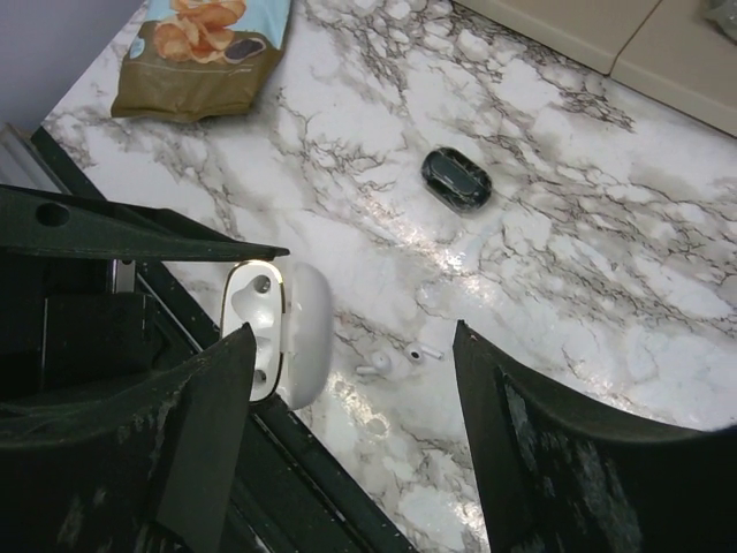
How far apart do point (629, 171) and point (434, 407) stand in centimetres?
25.4

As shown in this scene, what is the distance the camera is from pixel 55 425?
0.075 m

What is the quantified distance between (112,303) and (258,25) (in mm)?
395

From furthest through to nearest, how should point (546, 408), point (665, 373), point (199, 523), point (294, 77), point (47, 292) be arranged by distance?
point (294, 77)
point (665, 373)
point (47, 292)
point (199, 523)
point (546, 408)

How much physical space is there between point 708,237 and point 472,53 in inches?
10.22

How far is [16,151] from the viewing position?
56.3 centimetres

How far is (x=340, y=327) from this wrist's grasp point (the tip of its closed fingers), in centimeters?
26.3

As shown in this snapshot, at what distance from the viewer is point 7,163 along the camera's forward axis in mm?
563

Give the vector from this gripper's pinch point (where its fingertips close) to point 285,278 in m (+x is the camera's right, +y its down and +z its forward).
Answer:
(-0.026, -0.020, 0.020)

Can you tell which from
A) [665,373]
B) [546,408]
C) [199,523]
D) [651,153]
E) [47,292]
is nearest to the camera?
[546,408]

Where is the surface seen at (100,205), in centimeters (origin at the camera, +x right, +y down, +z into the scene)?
(-11.1, -3.0, 18.4)

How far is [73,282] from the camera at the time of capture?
0.196 metres

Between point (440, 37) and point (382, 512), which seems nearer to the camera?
point (382, 512)

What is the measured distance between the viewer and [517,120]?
404 mm

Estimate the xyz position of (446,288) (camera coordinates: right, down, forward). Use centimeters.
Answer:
(6.4, 0.8, 39.2)

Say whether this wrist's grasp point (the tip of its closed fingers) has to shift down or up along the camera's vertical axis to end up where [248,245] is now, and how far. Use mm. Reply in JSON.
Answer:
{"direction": "up", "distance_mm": 32}

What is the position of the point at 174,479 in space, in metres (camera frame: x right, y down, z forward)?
(-0.040, 0.041, 0.090)

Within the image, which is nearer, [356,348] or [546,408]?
[546,408]

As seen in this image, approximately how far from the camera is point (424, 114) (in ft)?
1.406

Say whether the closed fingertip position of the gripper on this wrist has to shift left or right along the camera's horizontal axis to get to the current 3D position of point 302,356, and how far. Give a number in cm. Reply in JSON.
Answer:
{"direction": "left", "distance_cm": 1.9}

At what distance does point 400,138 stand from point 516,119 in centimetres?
10.7

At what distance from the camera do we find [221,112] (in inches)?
17.75

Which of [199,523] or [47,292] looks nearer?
[199,523]

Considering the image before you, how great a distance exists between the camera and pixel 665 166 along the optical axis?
0.365 metres

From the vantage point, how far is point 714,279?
341 millimetres

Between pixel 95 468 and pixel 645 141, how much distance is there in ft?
1.418

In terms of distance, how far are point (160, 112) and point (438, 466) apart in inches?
17.80
